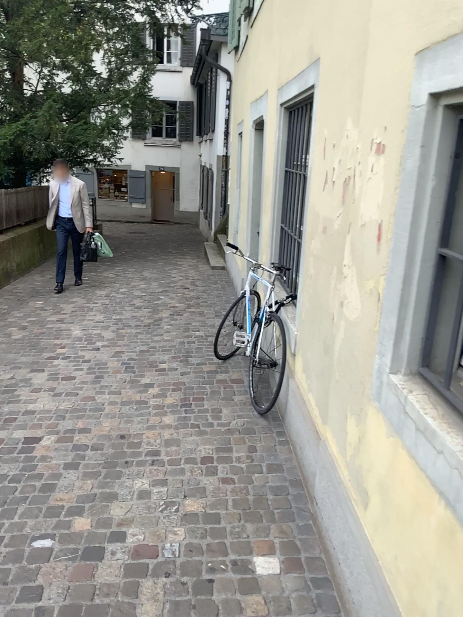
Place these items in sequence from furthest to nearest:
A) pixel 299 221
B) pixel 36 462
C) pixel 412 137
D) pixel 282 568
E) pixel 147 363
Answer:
pixel 147 363 → pixel 299 221 → pixel 36 462 → pixel 282 568 → pixel 412 137

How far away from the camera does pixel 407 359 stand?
60.7 inches

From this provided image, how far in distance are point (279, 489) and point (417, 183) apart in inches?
68.5

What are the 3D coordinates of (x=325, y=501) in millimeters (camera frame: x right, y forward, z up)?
(391, 2109, -821)

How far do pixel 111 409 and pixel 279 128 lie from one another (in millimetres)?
2491

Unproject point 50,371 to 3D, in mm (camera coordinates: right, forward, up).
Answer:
(-1457, 4152, -563)

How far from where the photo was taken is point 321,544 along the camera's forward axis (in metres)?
2.19

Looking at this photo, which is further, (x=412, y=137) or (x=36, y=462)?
(x=36, y=462)

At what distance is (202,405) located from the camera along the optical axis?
3539 mm

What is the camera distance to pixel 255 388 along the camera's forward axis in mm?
3584

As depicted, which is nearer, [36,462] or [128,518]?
[128,518]

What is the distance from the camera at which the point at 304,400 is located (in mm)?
2723

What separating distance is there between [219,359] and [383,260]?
2980mm

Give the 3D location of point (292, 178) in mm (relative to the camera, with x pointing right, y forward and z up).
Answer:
(460, 3850, 927)

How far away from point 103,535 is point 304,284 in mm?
1565

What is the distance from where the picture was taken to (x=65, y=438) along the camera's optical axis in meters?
3.05

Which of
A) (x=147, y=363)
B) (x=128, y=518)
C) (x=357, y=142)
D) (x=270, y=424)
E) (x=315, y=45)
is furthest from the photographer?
(x=147, y=363)

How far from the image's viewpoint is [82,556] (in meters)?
2.10

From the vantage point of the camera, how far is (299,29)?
312cm

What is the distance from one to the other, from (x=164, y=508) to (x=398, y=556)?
4.27 ft

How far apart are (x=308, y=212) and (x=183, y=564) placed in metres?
1.78

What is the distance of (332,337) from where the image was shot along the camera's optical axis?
2.20 metres

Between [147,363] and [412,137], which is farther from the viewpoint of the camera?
[147,363]
